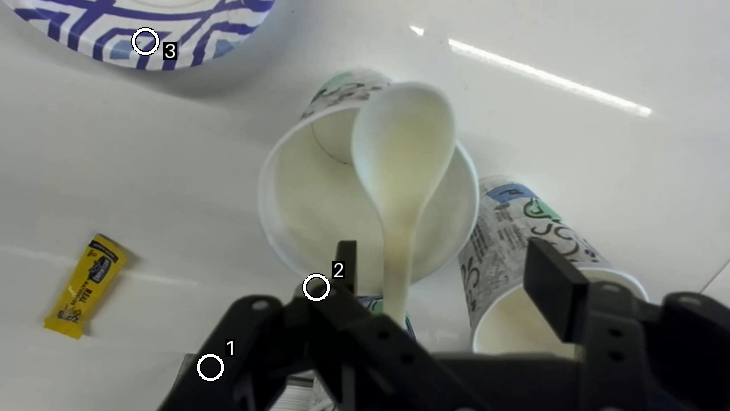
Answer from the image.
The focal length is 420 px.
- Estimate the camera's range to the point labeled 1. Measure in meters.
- 0.091 meters.
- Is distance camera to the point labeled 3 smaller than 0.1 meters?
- No.
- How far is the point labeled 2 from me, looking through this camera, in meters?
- 0.124 meters.
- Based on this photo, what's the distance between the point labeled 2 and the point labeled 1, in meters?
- 0.039 meters.
